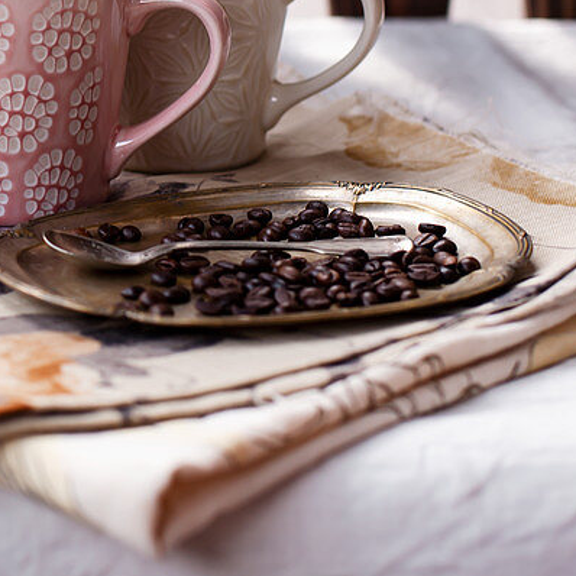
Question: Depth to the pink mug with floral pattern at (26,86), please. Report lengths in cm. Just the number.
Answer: 74.8

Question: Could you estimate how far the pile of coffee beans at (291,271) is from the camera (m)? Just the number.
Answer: 0.689

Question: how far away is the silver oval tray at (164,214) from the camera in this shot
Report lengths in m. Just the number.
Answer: 0.753

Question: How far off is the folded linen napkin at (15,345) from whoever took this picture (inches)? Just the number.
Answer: 25.9

